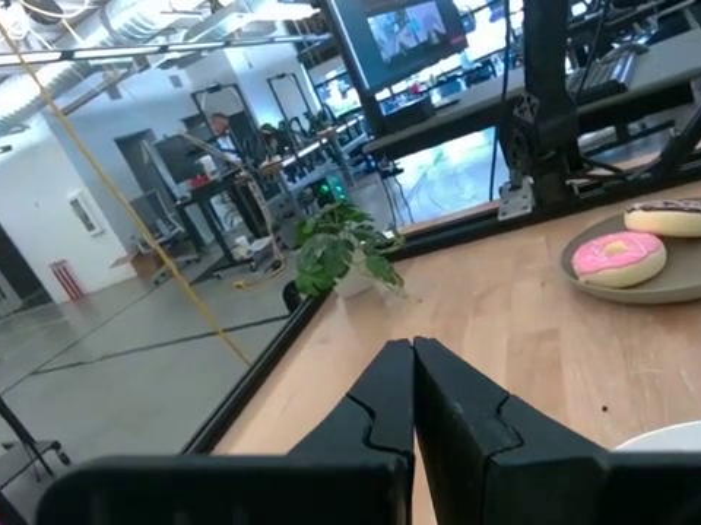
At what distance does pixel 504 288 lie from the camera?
0.562 meters

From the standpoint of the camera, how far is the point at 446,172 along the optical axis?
10.632ft

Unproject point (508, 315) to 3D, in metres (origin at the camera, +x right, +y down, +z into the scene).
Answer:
(0.171, 0.057, 0.503)

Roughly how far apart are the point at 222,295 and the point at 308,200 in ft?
4.292

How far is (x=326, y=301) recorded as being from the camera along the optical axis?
0.773 meters

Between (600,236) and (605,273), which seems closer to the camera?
(605,273)

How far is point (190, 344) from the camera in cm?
349.0

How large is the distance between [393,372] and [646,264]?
442 millimetres

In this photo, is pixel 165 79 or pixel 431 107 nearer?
pixel 431 107

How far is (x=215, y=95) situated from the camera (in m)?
4.988

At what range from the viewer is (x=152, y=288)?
525.2cm

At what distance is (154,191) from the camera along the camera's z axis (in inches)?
203.35

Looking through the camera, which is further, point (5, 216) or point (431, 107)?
point (5, 216)

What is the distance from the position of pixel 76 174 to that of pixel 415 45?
197.99 inches

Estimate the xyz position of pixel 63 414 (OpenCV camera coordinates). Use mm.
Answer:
(-1947, 1037, 3225)

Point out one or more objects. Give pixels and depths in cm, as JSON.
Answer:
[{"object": "chocolate donut", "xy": [672, 219], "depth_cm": 46.1}, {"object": "pink donut", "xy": [621, 258], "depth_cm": 45.0}]

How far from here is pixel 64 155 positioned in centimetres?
517.5

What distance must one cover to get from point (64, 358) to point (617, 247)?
4.827 metres
